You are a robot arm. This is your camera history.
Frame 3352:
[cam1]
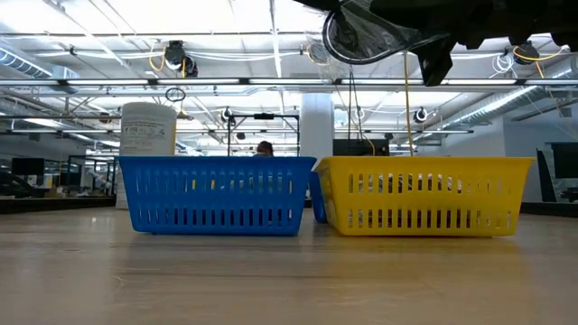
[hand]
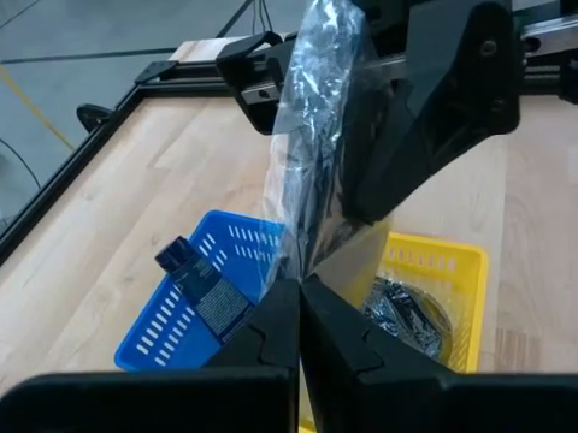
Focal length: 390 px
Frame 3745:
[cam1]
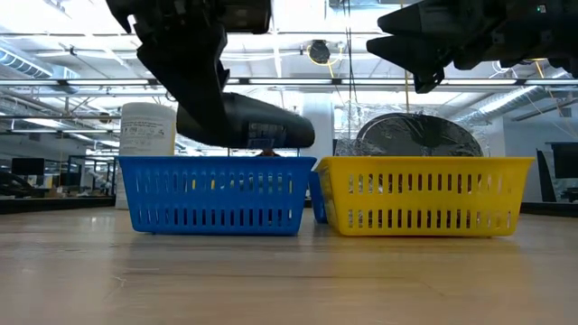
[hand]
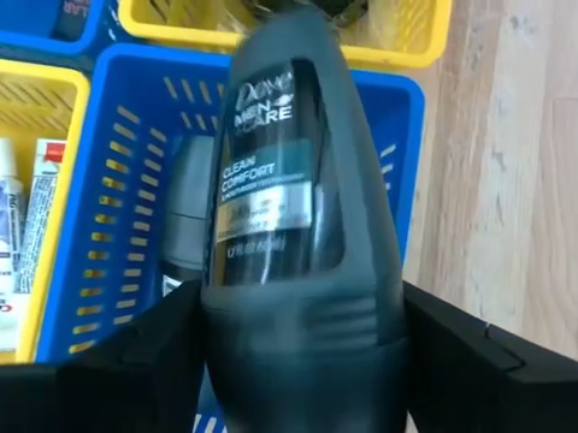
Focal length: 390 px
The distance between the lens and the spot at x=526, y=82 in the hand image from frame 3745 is 190 mm.
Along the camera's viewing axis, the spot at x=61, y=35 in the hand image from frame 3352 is 3565 mm out.
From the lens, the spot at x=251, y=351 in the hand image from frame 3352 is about 64 mm away.
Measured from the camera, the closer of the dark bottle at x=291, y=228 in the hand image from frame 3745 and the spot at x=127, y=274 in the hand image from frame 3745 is the dark bottle at x=291, y=228 in the hand image from frame 3745.
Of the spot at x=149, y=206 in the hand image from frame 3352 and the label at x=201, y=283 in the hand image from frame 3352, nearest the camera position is the label at x=201, y=283 in the hand image from frame 3352.
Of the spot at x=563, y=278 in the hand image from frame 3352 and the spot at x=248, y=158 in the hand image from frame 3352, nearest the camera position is the spot at x=563, y=278 in the hand image from frame 3352.
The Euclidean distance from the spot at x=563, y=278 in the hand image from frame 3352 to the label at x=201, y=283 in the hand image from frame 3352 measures 274 mm.
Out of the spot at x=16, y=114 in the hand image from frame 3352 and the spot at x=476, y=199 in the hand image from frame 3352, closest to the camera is the spot at x=476, y=199 in the hand image from frame 3352.
